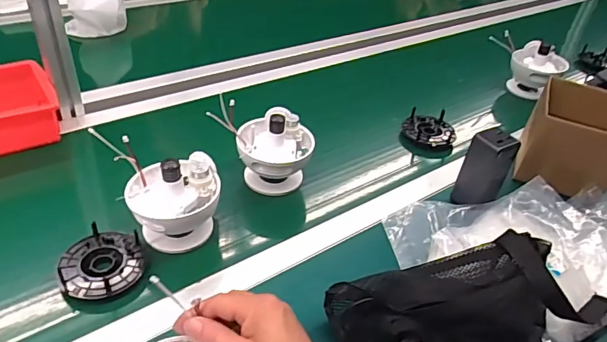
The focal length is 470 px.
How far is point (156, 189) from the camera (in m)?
0.562
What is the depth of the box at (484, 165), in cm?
68.0
